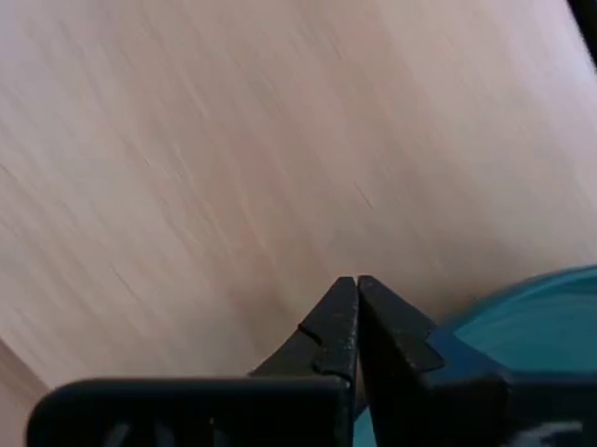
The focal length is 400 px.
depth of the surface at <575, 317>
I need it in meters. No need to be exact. Looks like 0.13 m.
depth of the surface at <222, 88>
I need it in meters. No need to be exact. Looks like 0.12 m.
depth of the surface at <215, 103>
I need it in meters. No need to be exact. Looks like 0.12 m.
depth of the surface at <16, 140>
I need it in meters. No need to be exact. Looks like 0.11 m.
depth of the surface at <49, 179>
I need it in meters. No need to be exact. Looks like 0.11 m.
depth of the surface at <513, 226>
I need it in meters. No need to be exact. Looks like 0.14 m.
